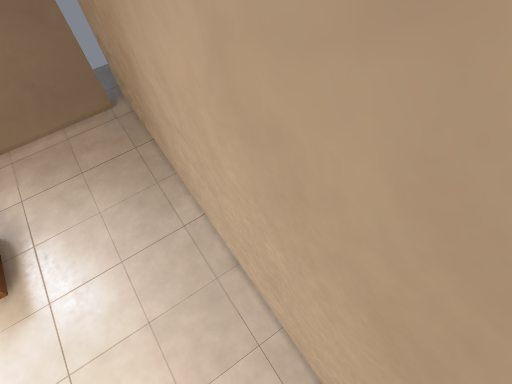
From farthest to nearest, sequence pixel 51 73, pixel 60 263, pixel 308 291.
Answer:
1. pixel 51 73
2. pixel 60 263
3. pixel 308 291

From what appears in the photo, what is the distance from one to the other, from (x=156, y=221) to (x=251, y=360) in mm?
1199

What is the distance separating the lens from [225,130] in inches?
36.02

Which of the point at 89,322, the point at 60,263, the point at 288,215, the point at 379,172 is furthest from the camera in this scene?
the point at 60,263

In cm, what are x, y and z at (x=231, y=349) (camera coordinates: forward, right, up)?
(182.2, -14.6, -93.7)

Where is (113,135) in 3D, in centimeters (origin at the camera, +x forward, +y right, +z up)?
(292.1, -135.9, 53.9)

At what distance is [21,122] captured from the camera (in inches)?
108.57

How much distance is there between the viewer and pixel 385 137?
38.4cm

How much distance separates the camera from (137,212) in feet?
7.903

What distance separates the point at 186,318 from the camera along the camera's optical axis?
1.936 meters

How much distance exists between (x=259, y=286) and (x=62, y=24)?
100.01 inches

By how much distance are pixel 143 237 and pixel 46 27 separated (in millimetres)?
1820

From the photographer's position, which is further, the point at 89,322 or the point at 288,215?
the point at 89,322

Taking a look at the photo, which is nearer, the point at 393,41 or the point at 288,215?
the point at 393,41

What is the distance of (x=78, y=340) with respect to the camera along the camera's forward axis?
6.210 ft

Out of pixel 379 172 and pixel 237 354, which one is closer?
pixel 379 172

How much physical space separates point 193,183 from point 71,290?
1099 millimetres

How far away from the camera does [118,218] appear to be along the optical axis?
2386mm

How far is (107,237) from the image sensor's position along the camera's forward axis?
2295mm

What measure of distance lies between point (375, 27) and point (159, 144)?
2.572 meters

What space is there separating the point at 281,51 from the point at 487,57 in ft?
0.972

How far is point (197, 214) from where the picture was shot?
2371 mm

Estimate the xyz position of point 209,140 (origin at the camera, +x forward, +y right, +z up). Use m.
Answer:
(1.136, -0.172, 0.191)
